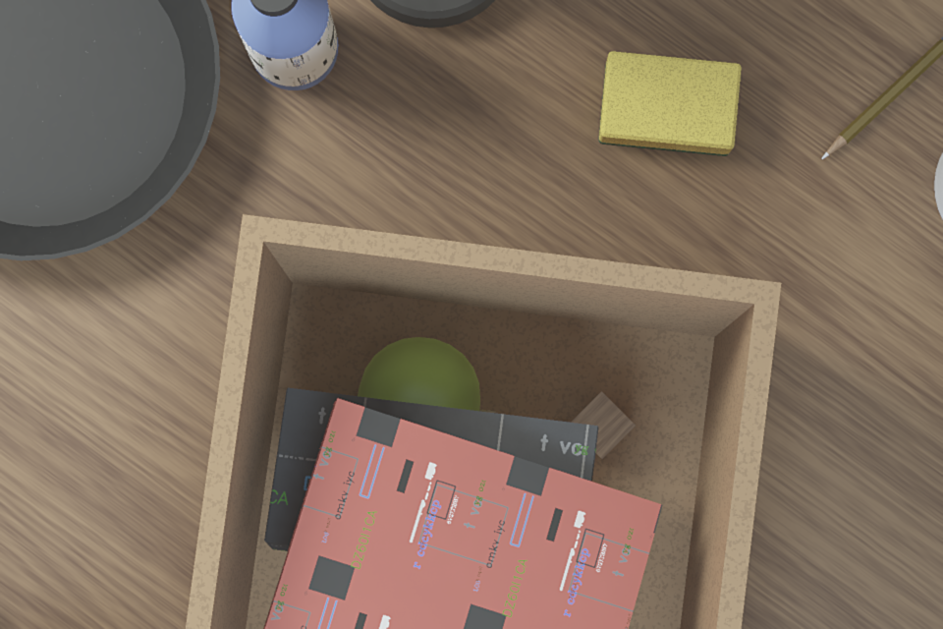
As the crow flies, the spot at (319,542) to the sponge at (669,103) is thirty-eight centimetres.
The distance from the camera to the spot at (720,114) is one hundred fifty-one centimetres.
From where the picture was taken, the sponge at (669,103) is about one hundred fifty-one centimetres away.
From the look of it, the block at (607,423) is one hundred forty-nine centimetres from the camera.
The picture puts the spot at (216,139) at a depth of one hundred fifty-four centimetres.
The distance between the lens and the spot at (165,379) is one hundred fifty-three centimetres.
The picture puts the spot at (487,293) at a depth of one hundred forty-four centimetres.
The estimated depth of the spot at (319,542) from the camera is one hundred thirty-four centimetres.
